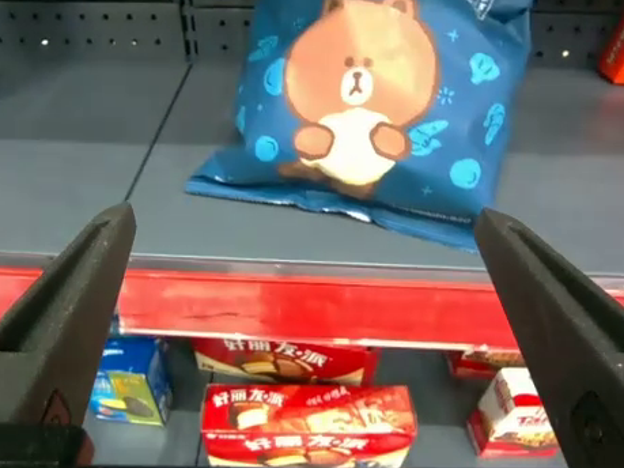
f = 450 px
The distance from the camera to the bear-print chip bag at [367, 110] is 27.2 centimeters.
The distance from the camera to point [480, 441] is 59.0 centimeters.
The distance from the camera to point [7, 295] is 25.3 centimeters.
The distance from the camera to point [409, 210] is 28.8 centimeters.
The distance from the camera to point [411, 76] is 27.4 centimeters.
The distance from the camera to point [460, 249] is 27.9 centimeters.
